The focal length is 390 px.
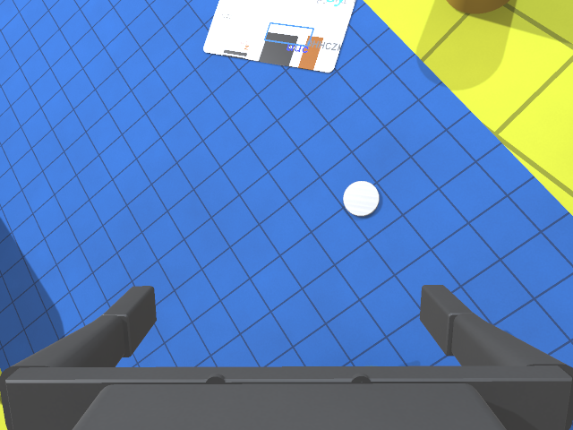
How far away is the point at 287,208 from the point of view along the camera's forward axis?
0.21 m

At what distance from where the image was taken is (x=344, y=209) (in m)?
0.20

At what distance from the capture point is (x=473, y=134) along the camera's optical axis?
7.42 inches

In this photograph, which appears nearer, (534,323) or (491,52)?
(534,323)

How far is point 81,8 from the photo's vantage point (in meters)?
0.28

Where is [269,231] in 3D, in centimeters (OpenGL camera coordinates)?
(-0.9, -0.9, -21.2)

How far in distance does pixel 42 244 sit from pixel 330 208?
0.20 metres

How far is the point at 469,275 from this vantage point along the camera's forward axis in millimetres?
180

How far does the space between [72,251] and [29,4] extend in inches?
7.76

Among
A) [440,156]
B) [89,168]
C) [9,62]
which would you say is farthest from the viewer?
[9,62]

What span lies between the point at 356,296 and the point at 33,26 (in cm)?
30.5

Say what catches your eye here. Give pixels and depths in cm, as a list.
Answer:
- card (281, 31): 22.7 cm
- coin (361, 198): 19.8 cm

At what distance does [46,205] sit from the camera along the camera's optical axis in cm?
26.2

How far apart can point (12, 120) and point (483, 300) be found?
0.33 m

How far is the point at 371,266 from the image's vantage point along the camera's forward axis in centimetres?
19.4

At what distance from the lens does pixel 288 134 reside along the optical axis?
21.7 centimetres

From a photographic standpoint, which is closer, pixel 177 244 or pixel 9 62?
pixel 177 244

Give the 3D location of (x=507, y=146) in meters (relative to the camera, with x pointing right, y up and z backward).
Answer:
(0.105, 0.033, -0.184)
